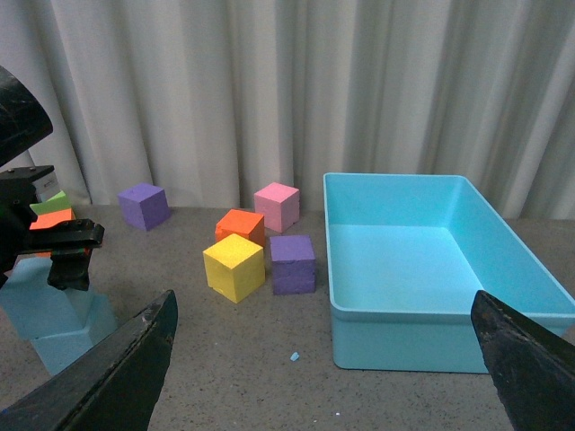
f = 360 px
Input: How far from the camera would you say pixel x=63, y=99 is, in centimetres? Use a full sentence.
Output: The depth of pixel x=63, y=99 is 64.1 centimetres.
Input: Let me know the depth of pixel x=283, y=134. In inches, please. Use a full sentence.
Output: Seen from the camera, pixel x=283, y=134 lies at a depth of 25.4 inches.
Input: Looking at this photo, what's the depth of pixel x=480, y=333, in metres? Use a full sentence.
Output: Pixel x=480, y=333 appears at a camera distance of 0.095 metres.
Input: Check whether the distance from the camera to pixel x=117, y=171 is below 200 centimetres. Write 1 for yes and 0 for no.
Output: 1
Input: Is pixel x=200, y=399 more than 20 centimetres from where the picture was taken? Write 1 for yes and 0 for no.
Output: 1
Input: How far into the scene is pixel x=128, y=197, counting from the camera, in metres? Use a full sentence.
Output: The range from the camera to pixel x=128, y=197 is 0.638 metres.
